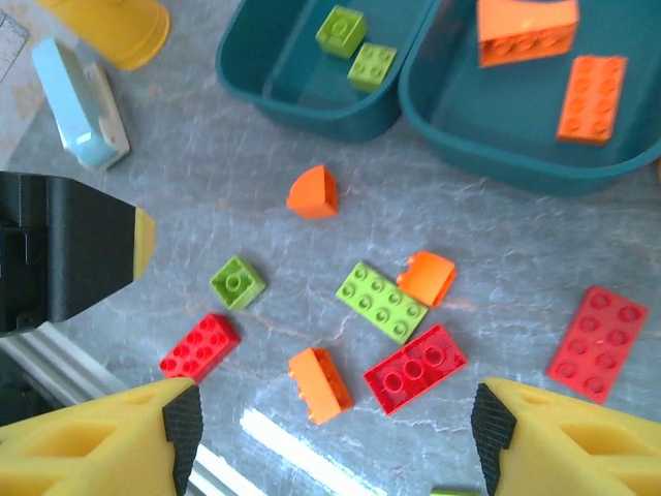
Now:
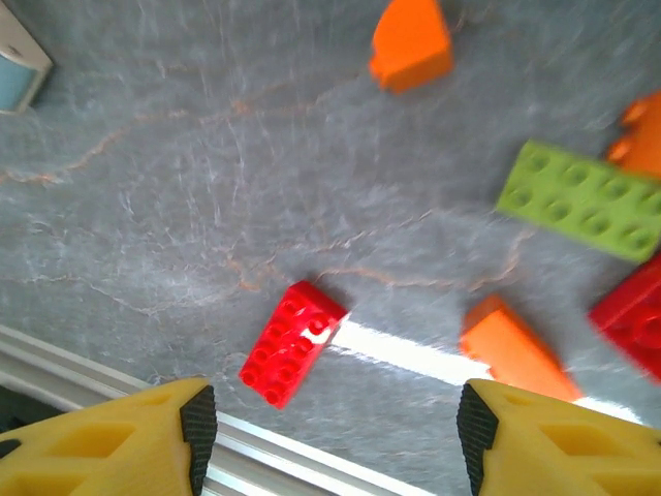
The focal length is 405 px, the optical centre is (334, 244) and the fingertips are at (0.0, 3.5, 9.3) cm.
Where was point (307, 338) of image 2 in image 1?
[209, 348]
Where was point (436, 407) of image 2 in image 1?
[274, 419]
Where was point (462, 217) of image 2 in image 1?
[320, 297]
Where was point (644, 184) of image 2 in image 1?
[410, 299]
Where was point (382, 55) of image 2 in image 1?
[292, 197]
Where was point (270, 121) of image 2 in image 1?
[235, 216]
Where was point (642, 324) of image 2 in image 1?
[386, 377]
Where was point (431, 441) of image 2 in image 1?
[264, 444]
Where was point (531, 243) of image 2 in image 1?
[353, 322]
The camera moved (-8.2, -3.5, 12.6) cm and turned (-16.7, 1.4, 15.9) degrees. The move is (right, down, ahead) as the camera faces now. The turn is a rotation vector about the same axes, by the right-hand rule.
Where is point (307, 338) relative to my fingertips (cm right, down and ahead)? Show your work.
In image 1: (209, 348)
Lens distortion: small
Corrected for the turn = (209, 348) rotated by (16.7, -1.4, -15.9) degrees = (220, 260)
Disparity in x = 220 - 307 = -87 px
Pixels from centre = 220 - 334 = -114 px
Depth = (focal length * move right - pixels from centre * move ahead) / disparity = (405 * (-8.2) - (-114) * 12.6) / (-87) = (-3321 - (-1436.4)) / (-87) = -1884.6 / (-87) = 21.7 cm
Right of the camera = (x - centre x) * depth / focal length = (307 - 334) * 21.7 / 405 = -1.4 cm
Down from the camera = (y - centre y) * depth / focal length = (338 - 244) * 21.7 / 405 = 5.0 cm
From the fingertips = (right, down, depth) - fingertips = (-1.4, 5.0, 21.7) - (0.0, 3.5, 9.3) = (-1.4, 1.5, 12.4) cm
Between the fingers? no
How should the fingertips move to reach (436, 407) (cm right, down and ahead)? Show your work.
In image 1: (274, 419)
Lens distortion: small
Corrected for the turn = (274, 419) rotated by (16.7, -1.4, -15.9) degrees = (300, 303)
Disparity in x = 300 - 436 = -136 px
Pixels from centre = 300 - 334 = -34 px
Depth = (focal length * move right - pixels from centre * move ahead) / disparity = (405 * (-8.2) - (-34) * 12.6) / (-136) = (-3321 - (-428.4)) / (-136) = -2892.6 / (-136) = 21.3 cm
Right of the camera = (x - centre x) * depth / focal length = (436 - 334) * 21.3 / 405 = 5.4 cm
Down from the camera = (y - centre y) * depth / focal length = (407 - 244) * 21.3 / 405 = 8.6 cm
From the fingertips = (right, down, depth) - fingertips = (5.4, 8.6, 21.3) - (0.0, 3.5, 9.3) = (5.4, 5.1, 12.0) cm
Between the fingers? no
